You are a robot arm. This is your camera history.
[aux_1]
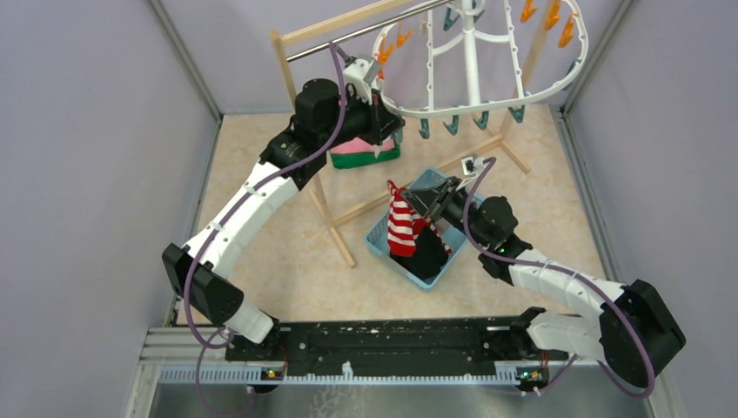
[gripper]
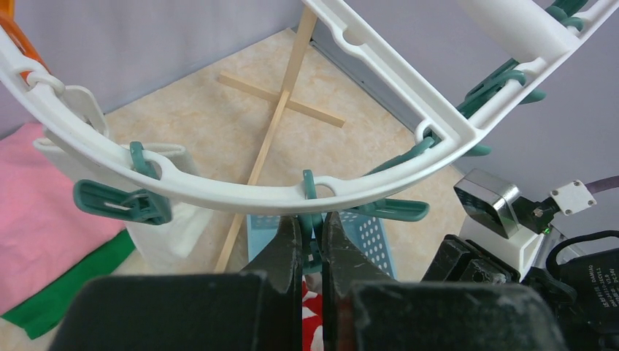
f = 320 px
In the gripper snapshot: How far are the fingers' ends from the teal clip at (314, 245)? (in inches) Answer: 1.1 inches
